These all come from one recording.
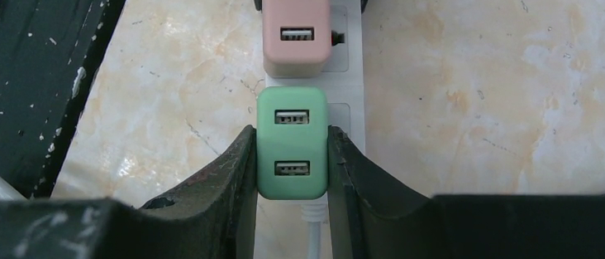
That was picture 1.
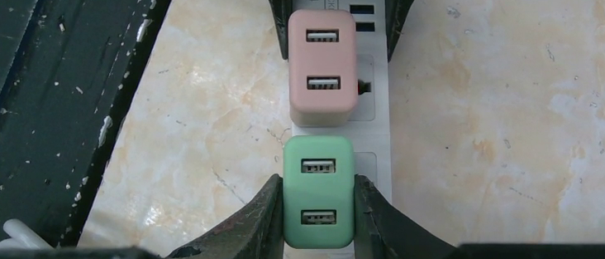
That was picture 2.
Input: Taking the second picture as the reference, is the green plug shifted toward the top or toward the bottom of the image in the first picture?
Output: toward the top
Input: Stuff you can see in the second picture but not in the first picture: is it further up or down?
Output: up
